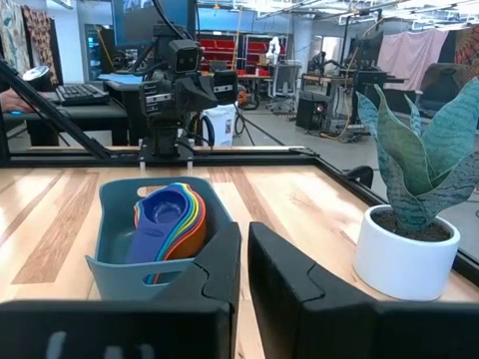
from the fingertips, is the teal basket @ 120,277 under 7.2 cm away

no

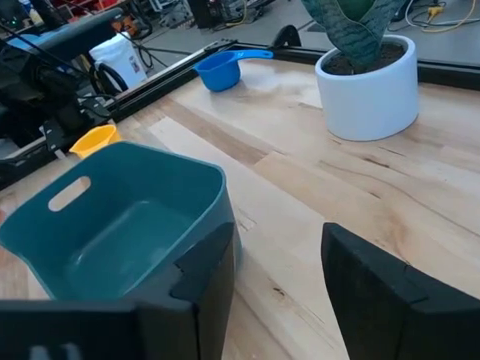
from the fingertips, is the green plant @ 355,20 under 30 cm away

yes

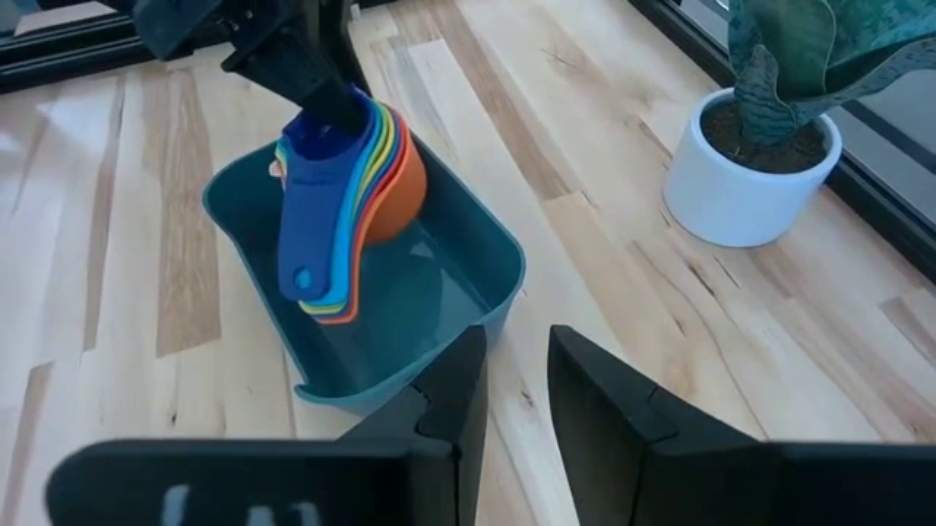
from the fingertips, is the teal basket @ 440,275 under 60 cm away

yes

